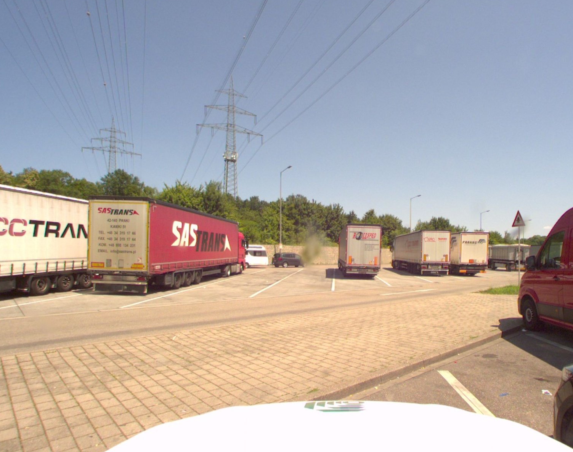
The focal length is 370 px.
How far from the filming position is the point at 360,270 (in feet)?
93.3

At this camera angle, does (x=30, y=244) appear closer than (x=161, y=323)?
No

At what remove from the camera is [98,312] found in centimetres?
1182

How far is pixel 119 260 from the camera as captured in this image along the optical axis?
1596 centimetres

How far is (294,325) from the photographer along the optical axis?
25.4 feet

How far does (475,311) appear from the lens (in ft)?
30.6

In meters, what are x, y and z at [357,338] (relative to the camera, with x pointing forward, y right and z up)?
(6.40, 1.30, -1.99)

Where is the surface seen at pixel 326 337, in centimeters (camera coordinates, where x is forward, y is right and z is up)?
(657, 76, -201)

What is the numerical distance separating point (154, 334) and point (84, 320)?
14.0ft

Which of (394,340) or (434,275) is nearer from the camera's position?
(394,340)

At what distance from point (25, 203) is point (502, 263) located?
4812 centimetres

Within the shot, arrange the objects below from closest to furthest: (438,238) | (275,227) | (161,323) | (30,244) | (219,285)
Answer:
(161,323) < (30,244) < (219,285) < (438,238) < (275,227)

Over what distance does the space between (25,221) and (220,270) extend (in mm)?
12545

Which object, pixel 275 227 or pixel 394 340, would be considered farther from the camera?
pixel 275 227

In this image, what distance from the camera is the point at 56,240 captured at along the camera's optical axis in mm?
16572

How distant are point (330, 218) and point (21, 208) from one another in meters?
48.0

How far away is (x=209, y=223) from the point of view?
75.3ft

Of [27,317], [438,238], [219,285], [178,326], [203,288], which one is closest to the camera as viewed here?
[178,326]

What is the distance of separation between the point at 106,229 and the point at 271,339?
11.9 metres

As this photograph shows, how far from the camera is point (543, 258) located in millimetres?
7199

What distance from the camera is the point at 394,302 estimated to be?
11.2 m

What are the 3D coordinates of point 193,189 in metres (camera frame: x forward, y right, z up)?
(47.32, -10.99, 4.31)

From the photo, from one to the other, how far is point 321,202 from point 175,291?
1727 inches
